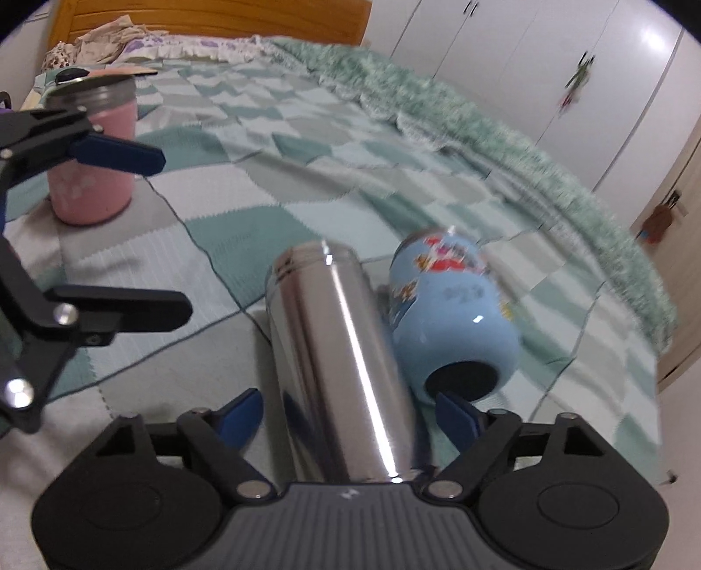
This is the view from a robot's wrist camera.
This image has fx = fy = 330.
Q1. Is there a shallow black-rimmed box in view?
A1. No

Q2. What's the spatial distance between pixel (147, 389) and pixel (519, 74) (centimeters)? Reply in plain English.
A2. Around 227.5 cm, point to point.

Q3. From where the camera sits, does pixel (495, 460) lie nearer than pixel (285, 450)?
A3. Yes

